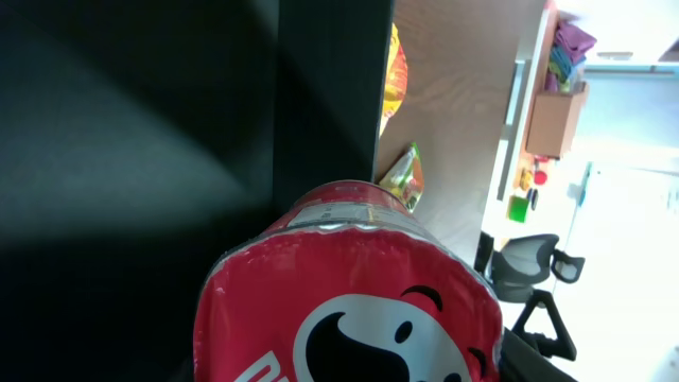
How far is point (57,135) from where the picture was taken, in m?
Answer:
0.133 meters
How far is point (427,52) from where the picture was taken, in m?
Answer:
0.391 meters
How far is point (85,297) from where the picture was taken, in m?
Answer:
0.154 meters
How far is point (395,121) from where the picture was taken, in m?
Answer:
0.367 meters
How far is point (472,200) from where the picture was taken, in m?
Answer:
0.737 meters
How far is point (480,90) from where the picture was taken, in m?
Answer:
0.603 meters
